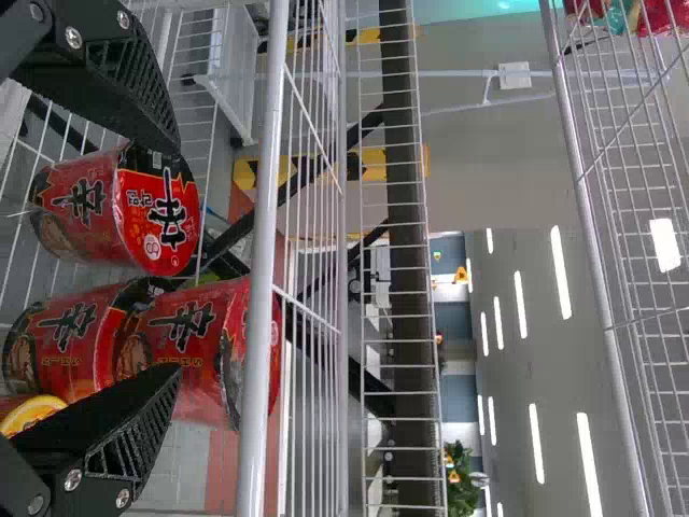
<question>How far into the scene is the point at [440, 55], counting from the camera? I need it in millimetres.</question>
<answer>Approximately 1756 mm</answer>
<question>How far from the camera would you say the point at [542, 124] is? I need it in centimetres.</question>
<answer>Approximately 159.8 cm</answer>
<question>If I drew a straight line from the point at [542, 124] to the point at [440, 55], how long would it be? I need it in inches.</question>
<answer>Approximately 20.1 in</answer>
